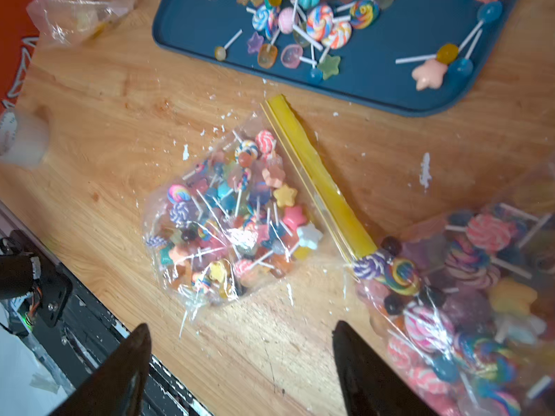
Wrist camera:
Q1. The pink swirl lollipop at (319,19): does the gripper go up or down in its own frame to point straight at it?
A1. up

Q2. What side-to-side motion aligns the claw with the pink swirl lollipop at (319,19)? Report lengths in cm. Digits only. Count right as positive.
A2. 7.5

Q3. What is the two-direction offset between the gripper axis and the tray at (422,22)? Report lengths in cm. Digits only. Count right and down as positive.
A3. (16.1, -12.7)

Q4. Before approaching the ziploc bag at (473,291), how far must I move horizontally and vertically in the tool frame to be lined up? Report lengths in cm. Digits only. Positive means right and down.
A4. (15.0, 3.1)

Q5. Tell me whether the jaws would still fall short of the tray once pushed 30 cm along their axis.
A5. no

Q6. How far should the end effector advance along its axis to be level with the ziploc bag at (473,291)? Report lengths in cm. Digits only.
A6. 5.2

